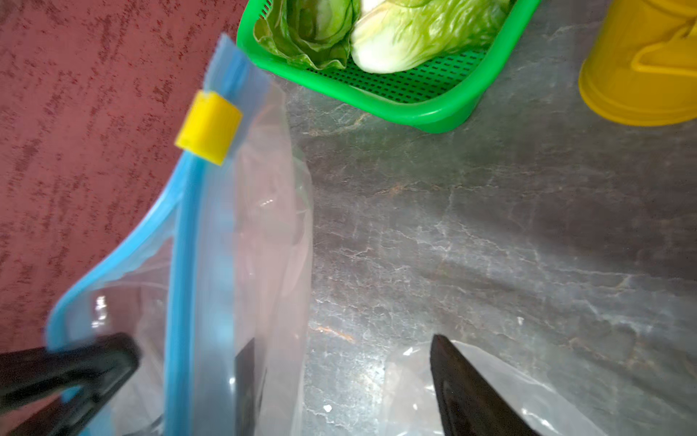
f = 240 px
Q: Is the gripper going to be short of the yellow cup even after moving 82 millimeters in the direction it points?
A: yes
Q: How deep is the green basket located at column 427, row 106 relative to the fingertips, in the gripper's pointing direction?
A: 137 millimeters
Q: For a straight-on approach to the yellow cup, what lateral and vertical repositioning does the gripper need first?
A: right: 190 millimeters; up: 94 millimeters
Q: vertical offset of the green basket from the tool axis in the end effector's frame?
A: up: 73 millimeters
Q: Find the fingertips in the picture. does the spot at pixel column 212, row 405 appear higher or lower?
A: lower
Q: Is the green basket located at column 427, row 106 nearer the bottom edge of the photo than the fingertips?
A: no
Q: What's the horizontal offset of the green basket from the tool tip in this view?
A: right: 61 millimeters
